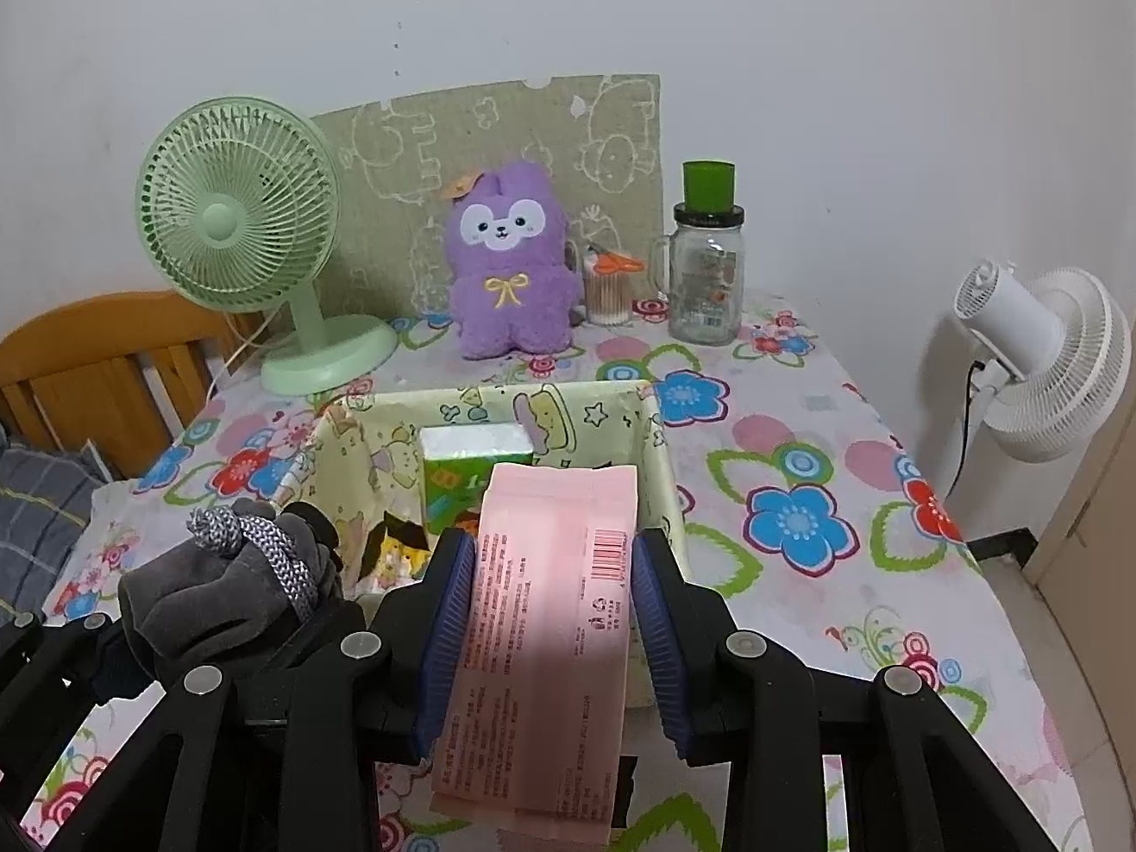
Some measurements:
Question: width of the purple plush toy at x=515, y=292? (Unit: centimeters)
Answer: I'd say 12.0 centimeters.

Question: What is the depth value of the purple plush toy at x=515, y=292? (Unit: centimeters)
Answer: Roughly 52.6 centimeters.

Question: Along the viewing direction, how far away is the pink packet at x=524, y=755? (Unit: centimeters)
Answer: Depth: 9.6 centimeters.

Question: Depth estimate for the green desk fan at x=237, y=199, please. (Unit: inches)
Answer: It's roughly 14.9 inches from the lens.

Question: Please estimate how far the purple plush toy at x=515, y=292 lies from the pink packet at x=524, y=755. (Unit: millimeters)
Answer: Approximately 472 millimeters.

